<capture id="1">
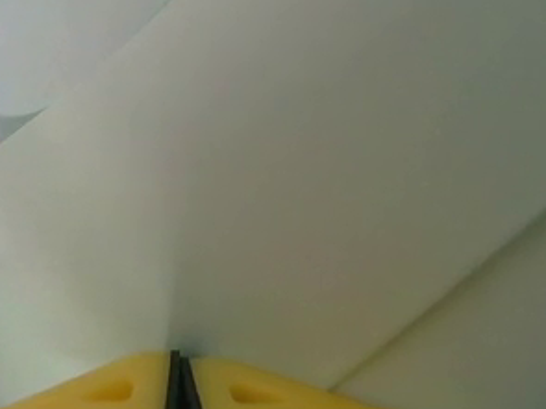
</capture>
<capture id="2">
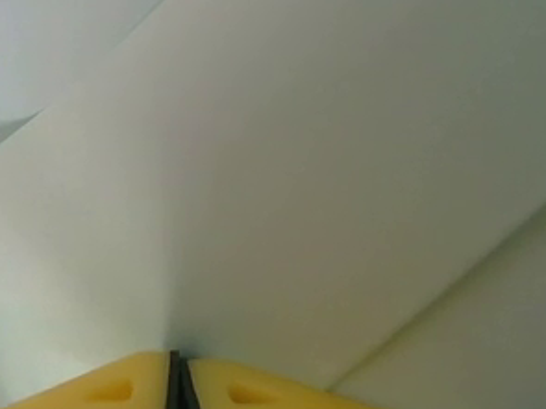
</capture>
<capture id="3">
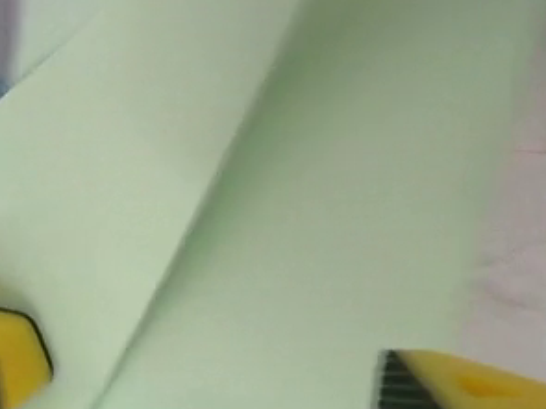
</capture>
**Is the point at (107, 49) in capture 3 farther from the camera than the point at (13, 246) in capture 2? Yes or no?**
yes

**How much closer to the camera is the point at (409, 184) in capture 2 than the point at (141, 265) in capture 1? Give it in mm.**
25 millimeters

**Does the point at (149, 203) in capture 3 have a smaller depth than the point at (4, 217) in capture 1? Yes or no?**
no

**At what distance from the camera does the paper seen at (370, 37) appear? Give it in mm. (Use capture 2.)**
around 58 millimeters

